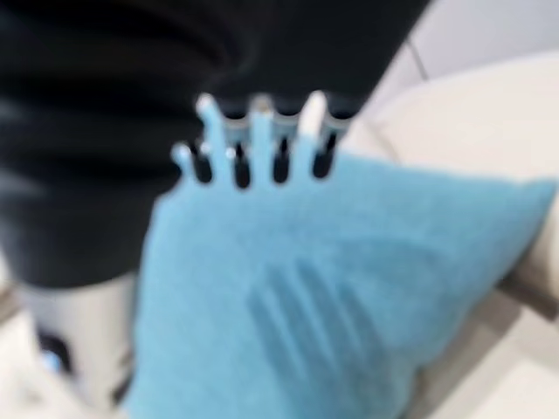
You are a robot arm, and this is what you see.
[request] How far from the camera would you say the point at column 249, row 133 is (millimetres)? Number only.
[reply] 111
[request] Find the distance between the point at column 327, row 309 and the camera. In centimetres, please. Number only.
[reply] 19.8
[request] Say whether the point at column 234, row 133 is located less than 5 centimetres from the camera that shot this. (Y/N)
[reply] N.
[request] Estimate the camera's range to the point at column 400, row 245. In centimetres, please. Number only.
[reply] 21.2
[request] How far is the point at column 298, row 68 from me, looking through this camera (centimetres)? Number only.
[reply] 7.1
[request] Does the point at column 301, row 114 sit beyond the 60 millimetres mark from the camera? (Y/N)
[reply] Y.
